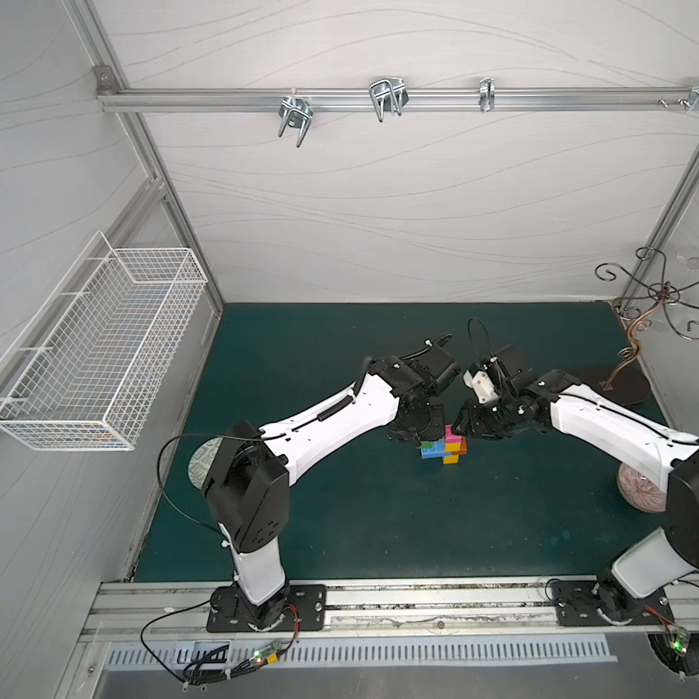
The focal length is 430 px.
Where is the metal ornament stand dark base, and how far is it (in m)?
(625, 378), 1.019 m
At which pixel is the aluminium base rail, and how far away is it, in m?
(131, 604), 0.783 m
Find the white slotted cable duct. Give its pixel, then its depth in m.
(122, 653), 0.711 m
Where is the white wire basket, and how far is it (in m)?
(80, 372), 0.691 m
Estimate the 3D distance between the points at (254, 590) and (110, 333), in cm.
49.5
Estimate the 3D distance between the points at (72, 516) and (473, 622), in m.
0.701
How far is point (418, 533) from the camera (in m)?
0.829
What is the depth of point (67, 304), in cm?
67.7
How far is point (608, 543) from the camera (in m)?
0.825
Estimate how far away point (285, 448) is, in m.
0.481
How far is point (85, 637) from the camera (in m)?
0.726
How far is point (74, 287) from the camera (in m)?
0.709
